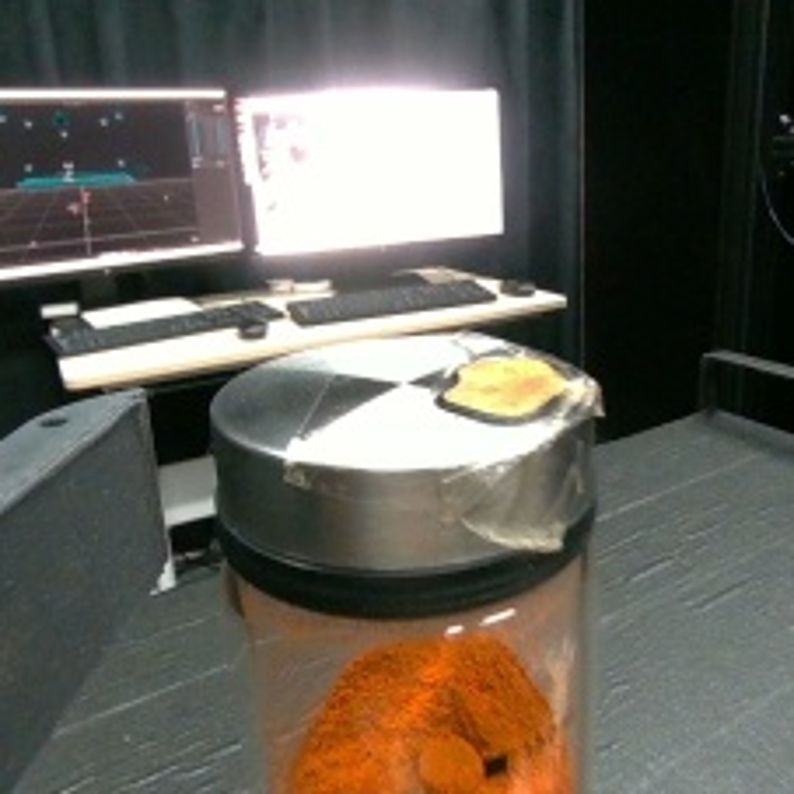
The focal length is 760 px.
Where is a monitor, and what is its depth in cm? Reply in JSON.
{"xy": [71, 180], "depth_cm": 178.0}
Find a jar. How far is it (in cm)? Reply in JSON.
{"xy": [407, 491], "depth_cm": 8.5}
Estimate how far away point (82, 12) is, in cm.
191.8
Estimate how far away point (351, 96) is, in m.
1.907
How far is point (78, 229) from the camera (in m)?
1.805
